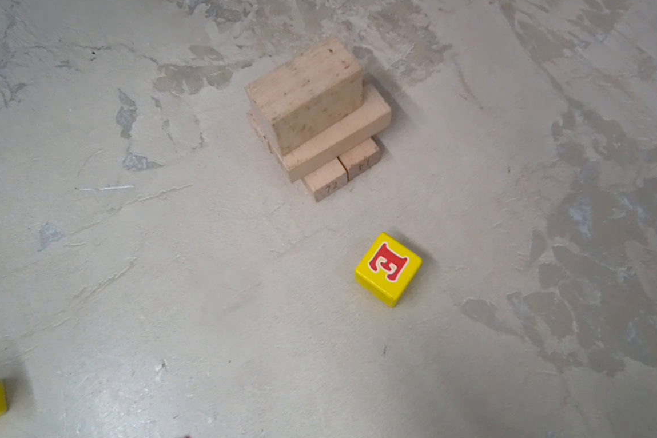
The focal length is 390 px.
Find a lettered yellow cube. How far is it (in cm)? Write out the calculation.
Position in the image: (390, 265)
Edges: (371, 292), (403, 246)
Size in the image = sqrt((403 - 371)^2 + (292 - 246)^2) = 56 px
Physical size: about 3.1 cm
Depth = focal length * physical size / size in the image = 390 * 3.1 / 56 = 21.6 cm
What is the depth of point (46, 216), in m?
0.255
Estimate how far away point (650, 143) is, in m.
0.263
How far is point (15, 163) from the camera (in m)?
0.269
